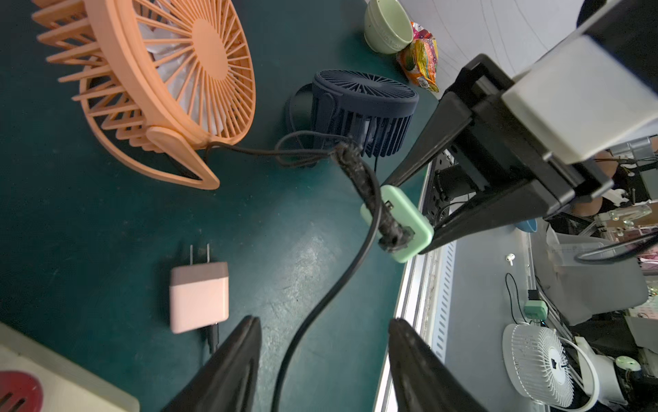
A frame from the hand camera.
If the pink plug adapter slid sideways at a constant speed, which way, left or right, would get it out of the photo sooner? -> Left
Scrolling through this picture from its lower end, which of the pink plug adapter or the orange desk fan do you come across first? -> The pink plug adapter
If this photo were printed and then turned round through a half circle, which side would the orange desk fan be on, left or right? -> Right
